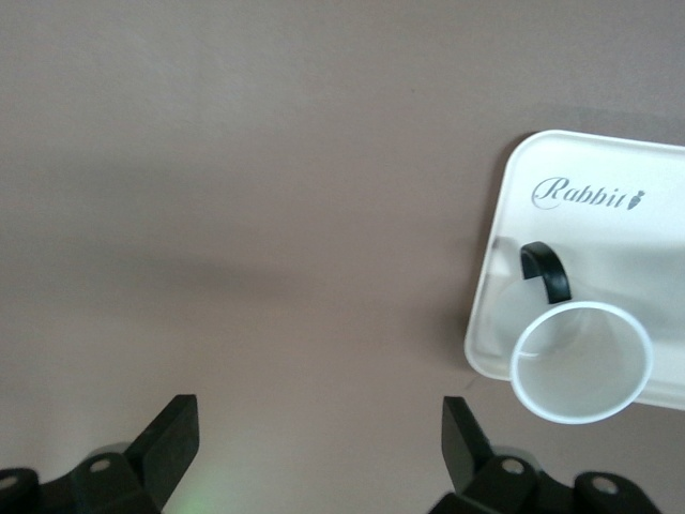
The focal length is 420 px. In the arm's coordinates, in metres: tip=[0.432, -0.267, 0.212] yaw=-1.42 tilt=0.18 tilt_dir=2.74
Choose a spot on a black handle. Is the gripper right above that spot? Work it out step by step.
Black handle: pixel (541, 261)
Where the gripper would land: (357, 271)
Error right in the image ≈ 0.135 m
Error up in the image ≈ 0.026 m
Image right, in the arm's axes = (cos(yaw), sin(yaw)) = (cos(-1.42), sin(-1.42)) = (0.150, -0.989)
Image up, in the arm's axes = (-sin(yaw), cos(yaw)) = (0.989, 0.150)
Move = error right · image right + error up · image up = 0.135 · (0.150, -0.989) + 0.026 · (0.989, 0.150) = (0.046, -0.130) m
New position = tip + move = (0.432, -0.267) + (0.046, -0.130) = (0.478, -0.397) m
Length of the move = √(0.046² + (-0.130)²) = 0.138 m
Lined up (within 0.02 m)? 0.138 ≥ 0.02, so no
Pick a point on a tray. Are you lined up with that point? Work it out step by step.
Tray: pixel (603, 198)
Where the gripper would land: (357, 271)
Error right in the image ≈ 0.203 m
Error up in the image ≈ 0.065 m
Image right, in the arm's axes = (cos(yaw), sin(yaw)) = (cos(-1.42), sin(-1.42)) = (0.150, -0.989)
Image up, in the arm's axes = (-sin(yaw), cos(yaw)) = (0.989, 0.150)
Move = error right · image right + error up · image up = 0.203 · (0.150, -0.989) + 0.065 · (0.989, 0.150) = (0.095, -0.191) m
New position = tip + move = (0.432, -0.267) + (0.095, -0.191) = (0.527, -0.458) m
Length of the move = √(0.095² + (-0.191)²) = 0.213 m
Lined up (within 0.02 m)? 0.213 ≥ 0.02, so no
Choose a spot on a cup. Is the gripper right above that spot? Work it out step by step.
Cup: pixel (579, 350)
Where the gripper would land: (357, 271)
Error right in the image ≈ 0.193 m
Error up in the image ≈ -0.066 m
Image right, in the arm's axes = (cos(yaw), sin(yaw)) = (cos(-1.42), sin(-1.42)) = (0.150, -0.989)
Image up, in the arm's axes = (-sin(yaw), cos(yaw)) = (0.989, 0.150)
Move = error right · image right + error up · image up = 0.193 · (0.150, -0.989) + (-0.066) · (0.989, 0.150) = (-0.036, -0.201) m
New position = tip + move = (0.432, -0.267) + (-0.036, -0.201) = (0.396, -0.468) m
Length of the move = √((-0.036)² + (-0.201)²) = 0.204 m
Lined up (within 0.02 m)? 0.204 ≥ 0.02, so no
